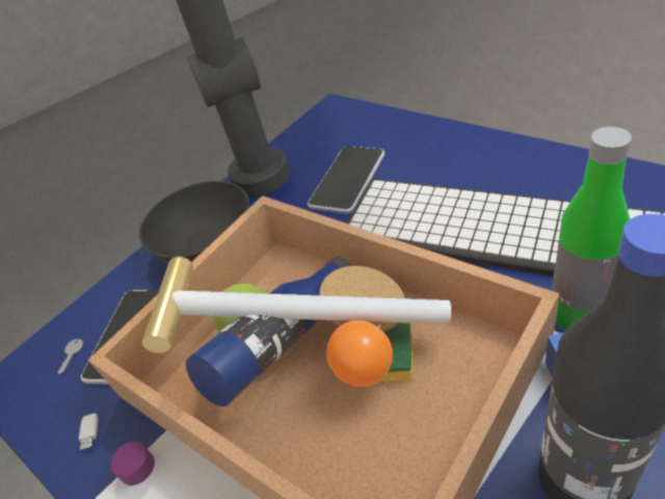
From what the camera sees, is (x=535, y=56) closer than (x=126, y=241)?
No

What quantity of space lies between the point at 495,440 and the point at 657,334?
0.220 m

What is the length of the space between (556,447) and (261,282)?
42.7cm

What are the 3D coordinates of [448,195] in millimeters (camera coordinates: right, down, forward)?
(163, -75, 768)

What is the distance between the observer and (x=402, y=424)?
1.809 ft

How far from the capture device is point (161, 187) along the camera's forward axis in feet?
6.814

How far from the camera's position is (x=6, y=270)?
1890mm

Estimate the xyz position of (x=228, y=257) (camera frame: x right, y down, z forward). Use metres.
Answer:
(-0.136, 0.010, 0.712)

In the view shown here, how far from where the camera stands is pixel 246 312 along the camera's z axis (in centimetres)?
55.9

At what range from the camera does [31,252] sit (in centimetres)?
194.1

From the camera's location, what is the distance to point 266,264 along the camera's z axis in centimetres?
75.7

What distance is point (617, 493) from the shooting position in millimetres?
419

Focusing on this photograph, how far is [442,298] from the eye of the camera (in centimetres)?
64.1

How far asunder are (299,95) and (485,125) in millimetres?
846

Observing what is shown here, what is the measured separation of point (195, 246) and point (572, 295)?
0.518m

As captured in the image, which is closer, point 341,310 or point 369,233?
point 341,310

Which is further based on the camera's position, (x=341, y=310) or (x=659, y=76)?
(x=659, y=76)
